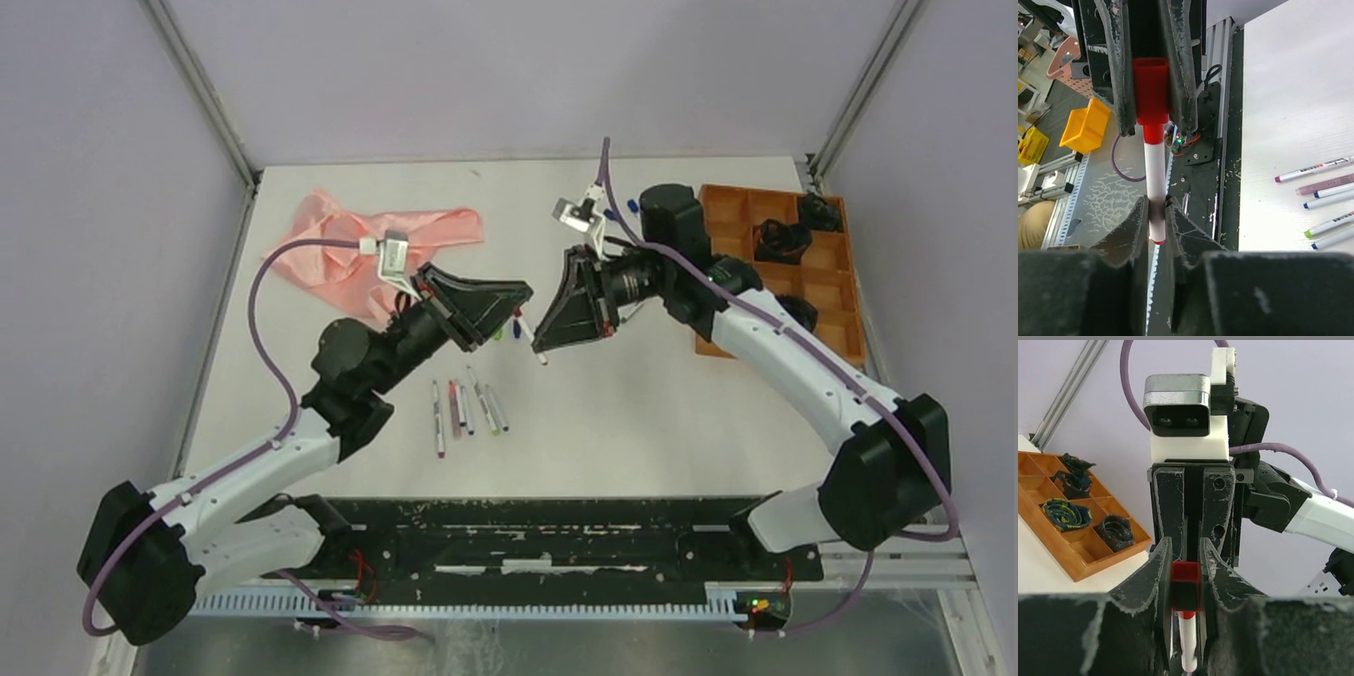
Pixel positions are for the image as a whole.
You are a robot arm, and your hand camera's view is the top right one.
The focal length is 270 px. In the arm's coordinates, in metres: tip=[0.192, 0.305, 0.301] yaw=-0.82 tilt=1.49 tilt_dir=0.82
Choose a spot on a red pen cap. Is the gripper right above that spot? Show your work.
Red pen cap: pixel (1150, 89)
Where the gripper would land: (1305, 279)
Gap right in the picture ≈ 0.043 m, ignoring height (the point only appears left of the landing spot because of the viewpoint)
Gap up in the picture ≈ 0.008 m
Picture right, in the arm's axes = (cos(yaw), sin(yaw)) = (cos(-0.82), sin(-0.82)) = (0.682, -0.731)
Picture up, in the arm's axes = (-sin(yaw), cos(yaw)) = (0.731, 0.682)
Move = gap right × picture right + gap up × picture up = 0.043 × (0.682, -0.731) + 0.008 × (0.731, 0.682) = (0.035, -0.026) m
Goal = tip + move = (0.192, 0.305) + (0.035, -0.026) = (0.227, 0.279) m
Length of the move = √(0.035² + (-0.026)²) = 0.044 m
Lined up (within 0.02 m)? 0.044 ≥ 0.02, so no
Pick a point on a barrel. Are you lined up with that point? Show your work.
Barrel: pixel (1156, 164)
Where the gripper would land: (1305, 279)
Gap right in the picture ≈ 0.021 m, ignoring height (the point only appears left of the landing spot because of the viewpoint)
Gap up in the picture ≈ -0.001 m
Picture right, in the arm's axes = (cos(yaw), sin(yaw)) = (cos(-0.82), sin(-0.82)) = (0.682, -0.731)
Picture up, in the arm's axes = (-sin(yaw), cos(yaw)) = (0.731, 0.682)
Move = gap right × picture right + gap up × picture up = 0.021 × (0.682, -0.731) + (-0.001) × (0.731, 0.682) = (0.014, -0.016) m
Goal = tip + move = (0.192, 0.305) + (0.014, -0.016) = (0.206, 0.289) m
Length of the move = √(0.014² + (-0.016)²) = 0.021 m
Lined up (within 0.02 m)? 0.021 ≥ 0.02, so no
